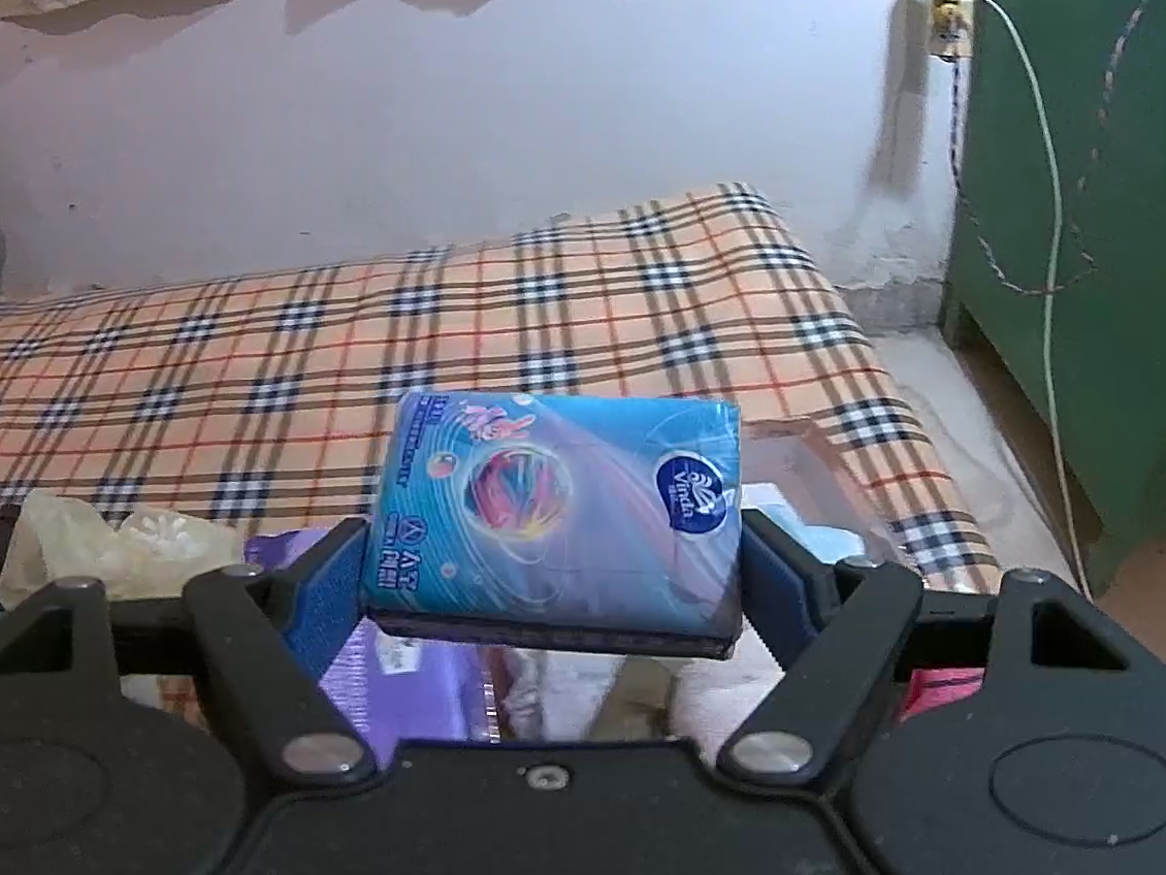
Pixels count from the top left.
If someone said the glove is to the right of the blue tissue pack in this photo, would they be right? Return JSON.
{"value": "no"}
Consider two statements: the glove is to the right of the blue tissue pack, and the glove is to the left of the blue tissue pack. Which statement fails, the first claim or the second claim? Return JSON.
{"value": "the first claim"}
